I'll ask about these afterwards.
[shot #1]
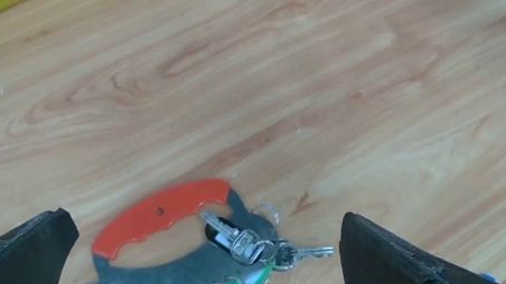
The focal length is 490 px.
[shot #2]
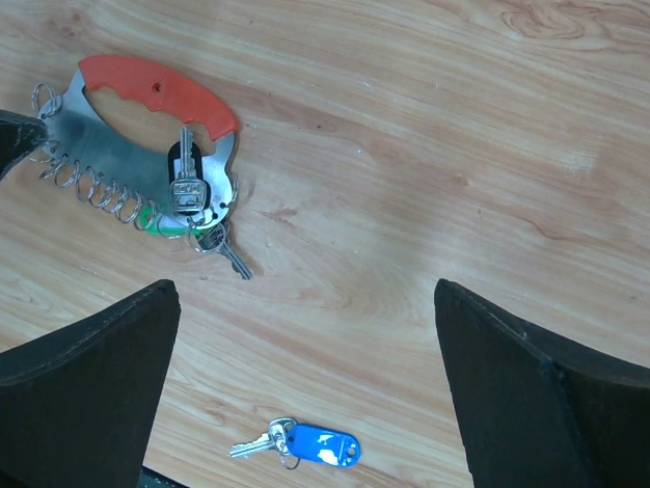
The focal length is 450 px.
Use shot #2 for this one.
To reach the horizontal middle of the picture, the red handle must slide right.
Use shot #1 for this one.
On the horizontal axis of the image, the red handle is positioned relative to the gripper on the left.
